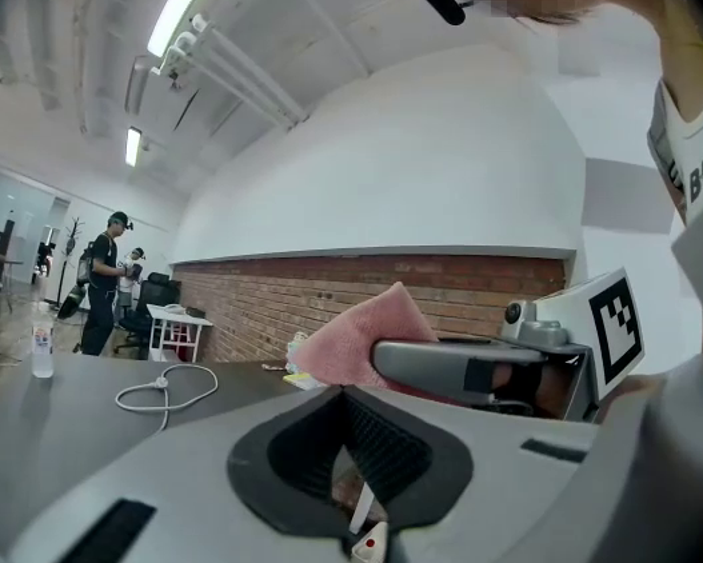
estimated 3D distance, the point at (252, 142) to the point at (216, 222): 1.31 m
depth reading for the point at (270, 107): 1.49 m
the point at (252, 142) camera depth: 2.38 m
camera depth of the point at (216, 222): 2.19 m
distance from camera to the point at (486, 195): 0.70 m
